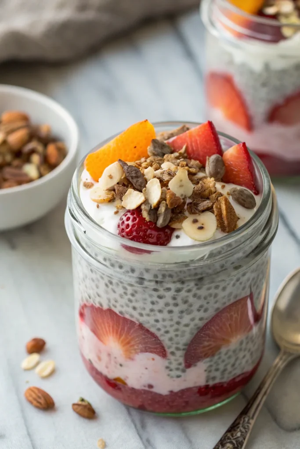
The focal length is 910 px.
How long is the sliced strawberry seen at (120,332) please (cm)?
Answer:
4.1 cm
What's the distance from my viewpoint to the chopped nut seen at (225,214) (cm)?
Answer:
36.1 cm
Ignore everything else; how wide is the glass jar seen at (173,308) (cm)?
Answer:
10.2 cm
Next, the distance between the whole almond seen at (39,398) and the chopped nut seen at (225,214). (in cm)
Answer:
13.2 cm
